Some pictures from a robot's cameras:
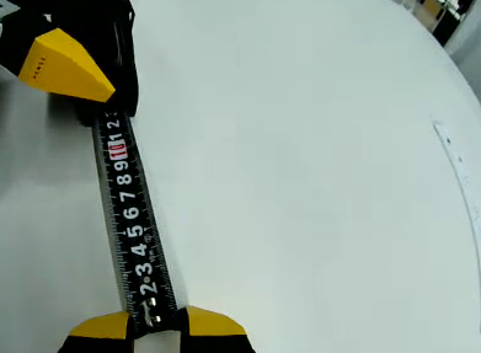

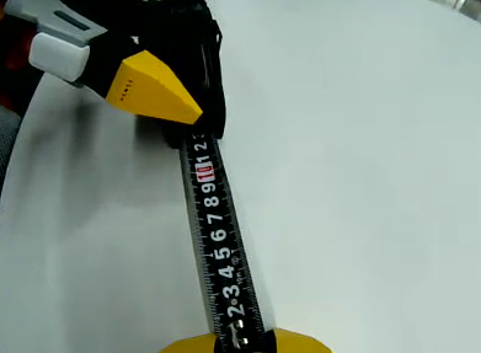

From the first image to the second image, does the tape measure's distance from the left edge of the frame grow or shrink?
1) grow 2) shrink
1
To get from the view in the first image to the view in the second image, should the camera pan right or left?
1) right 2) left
2
